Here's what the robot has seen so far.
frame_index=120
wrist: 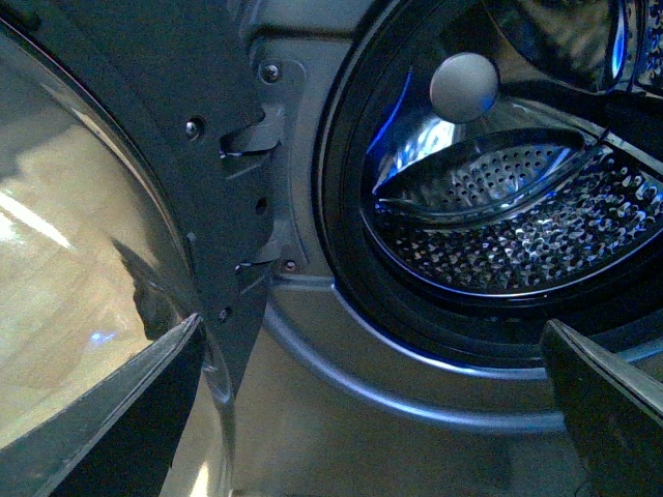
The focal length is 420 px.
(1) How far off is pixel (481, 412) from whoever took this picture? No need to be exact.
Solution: I'd say 0.46 m.
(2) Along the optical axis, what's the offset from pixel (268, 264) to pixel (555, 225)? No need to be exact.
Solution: It's 0.31 m deeper.
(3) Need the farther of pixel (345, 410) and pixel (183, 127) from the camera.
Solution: That's pixel (345, 410).
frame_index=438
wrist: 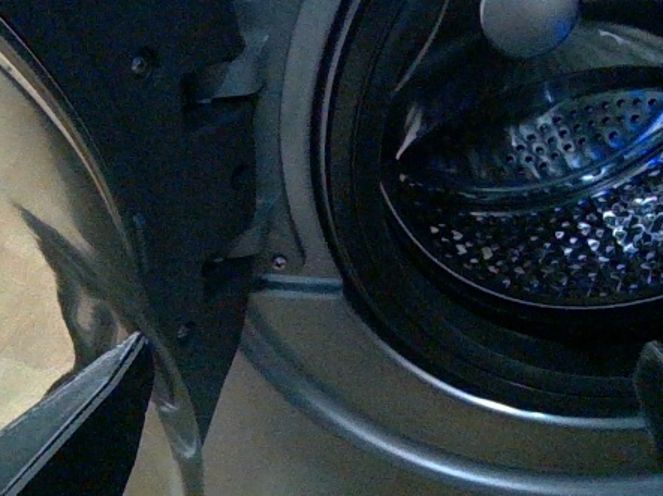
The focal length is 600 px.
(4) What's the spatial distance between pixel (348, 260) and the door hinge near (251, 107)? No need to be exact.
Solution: Straight line: 0.11 m.
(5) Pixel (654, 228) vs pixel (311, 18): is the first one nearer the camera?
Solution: No
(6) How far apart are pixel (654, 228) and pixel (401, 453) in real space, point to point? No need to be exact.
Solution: That's roughly 0.36 m.
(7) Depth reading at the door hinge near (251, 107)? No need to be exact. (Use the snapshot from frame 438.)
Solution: The camera is 0.28 m from the door hinge near (251, 107).
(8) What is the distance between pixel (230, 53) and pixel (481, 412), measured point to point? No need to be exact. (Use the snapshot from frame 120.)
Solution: Roughly 0.44 m.
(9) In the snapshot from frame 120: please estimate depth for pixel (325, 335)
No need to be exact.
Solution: About 0.40 m.
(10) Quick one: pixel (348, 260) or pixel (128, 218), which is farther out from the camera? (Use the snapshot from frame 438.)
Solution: That would be pixel (348, 260).
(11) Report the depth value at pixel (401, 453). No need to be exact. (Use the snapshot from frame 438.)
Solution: Around 0.44 m.
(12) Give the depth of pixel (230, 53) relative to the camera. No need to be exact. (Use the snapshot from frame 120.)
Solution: Somewhere near 0.21 m.
